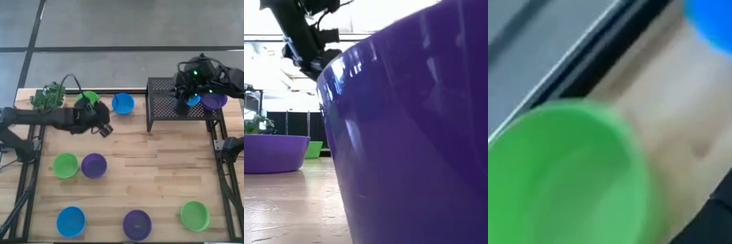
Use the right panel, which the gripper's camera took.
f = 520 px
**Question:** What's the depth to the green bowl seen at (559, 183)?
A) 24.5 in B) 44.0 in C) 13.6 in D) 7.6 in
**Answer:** C

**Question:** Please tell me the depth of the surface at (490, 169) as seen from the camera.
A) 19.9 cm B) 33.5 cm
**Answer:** B

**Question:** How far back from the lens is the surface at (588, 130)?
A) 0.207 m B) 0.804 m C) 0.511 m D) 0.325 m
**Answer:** D

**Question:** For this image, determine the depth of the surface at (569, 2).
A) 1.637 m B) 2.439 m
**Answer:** A

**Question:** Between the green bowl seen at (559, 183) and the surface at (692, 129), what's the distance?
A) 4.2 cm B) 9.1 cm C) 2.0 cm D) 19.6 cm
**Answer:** B

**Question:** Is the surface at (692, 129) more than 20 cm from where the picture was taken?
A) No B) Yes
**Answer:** B

